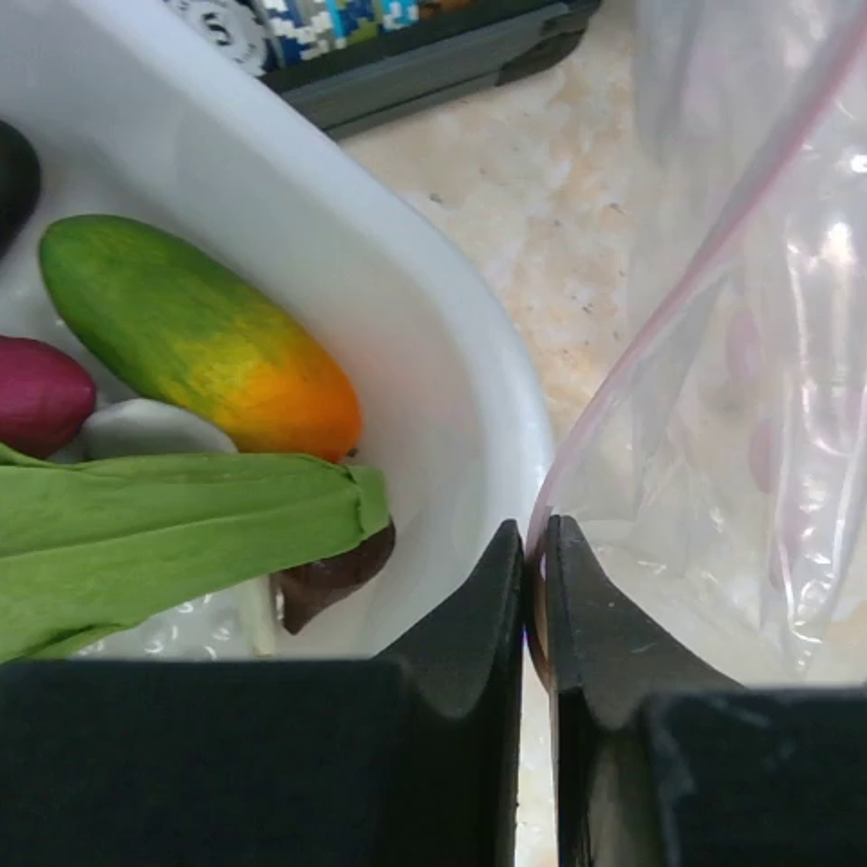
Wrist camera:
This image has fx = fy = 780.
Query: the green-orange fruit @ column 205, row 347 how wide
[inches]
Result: 1.9 in
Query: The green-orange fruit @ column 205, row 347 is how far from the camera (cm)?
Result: 25.4 cm
